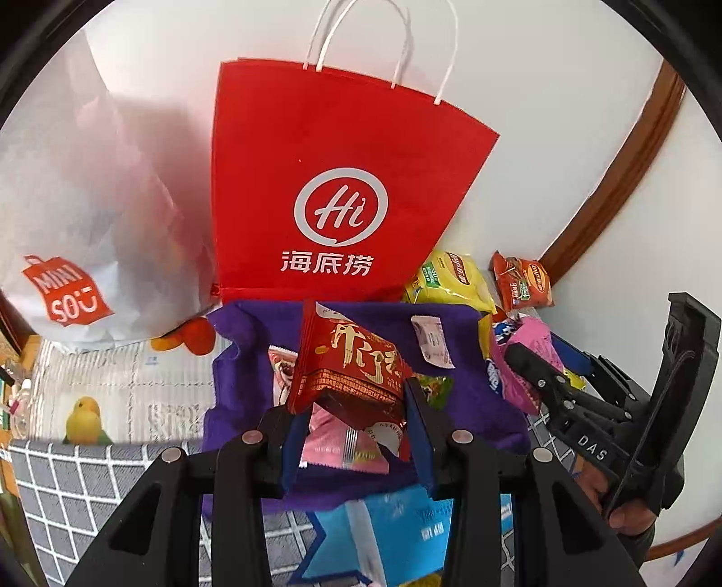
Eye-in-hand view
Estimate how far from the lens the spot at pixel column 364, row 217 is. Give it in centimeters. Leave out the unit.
24.6
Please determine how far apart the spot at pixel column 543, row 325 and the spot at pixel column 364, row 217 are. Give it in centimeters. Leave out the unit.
18.0
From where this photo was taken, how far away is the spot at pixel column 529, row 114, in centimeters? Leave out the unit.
25.9
